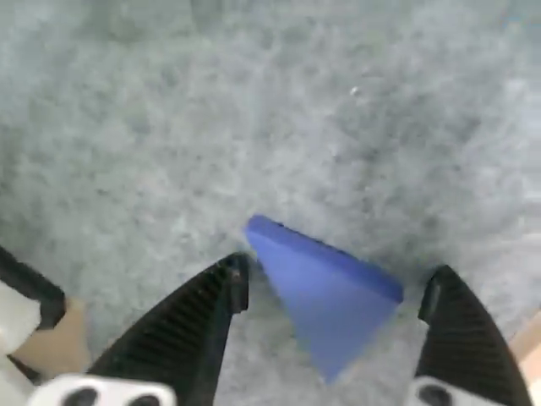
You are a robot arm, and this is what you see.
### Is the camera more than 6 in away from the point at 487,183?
Nope

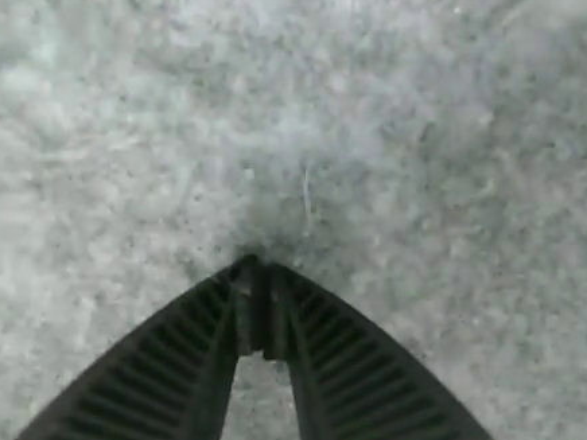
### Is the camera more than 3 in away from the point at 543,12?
Yep

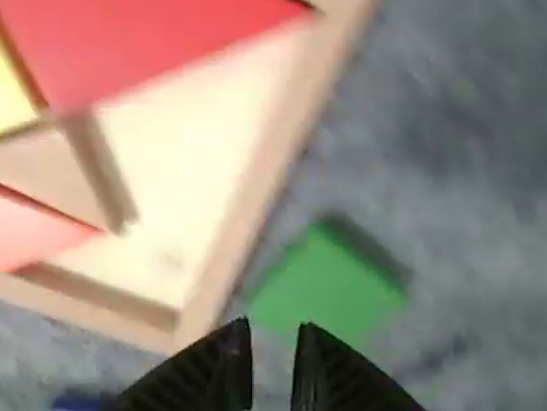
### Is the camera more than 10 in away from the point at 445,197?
Nope

